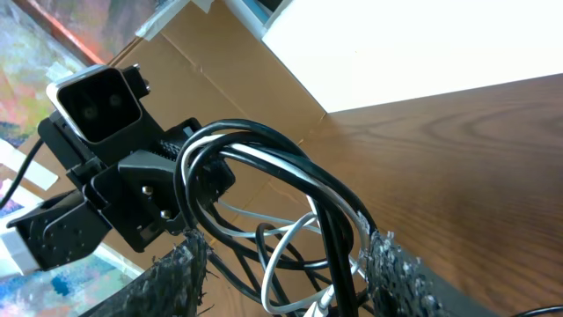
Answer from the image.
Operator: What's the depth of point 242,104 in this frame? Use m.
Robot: ~0.955 metres
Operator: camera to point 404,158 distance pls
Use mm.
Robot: ~534 millimetres
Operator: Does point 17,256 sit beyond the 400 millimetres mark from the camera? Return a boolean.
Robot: False
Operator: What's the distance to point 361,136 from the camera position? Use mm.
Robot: ~724 millimetres
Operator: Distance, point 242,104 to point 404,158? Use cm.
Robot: ~58.0 centimetres
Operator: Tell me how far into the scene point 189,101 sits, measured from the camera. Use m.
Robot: ~0.903 metres
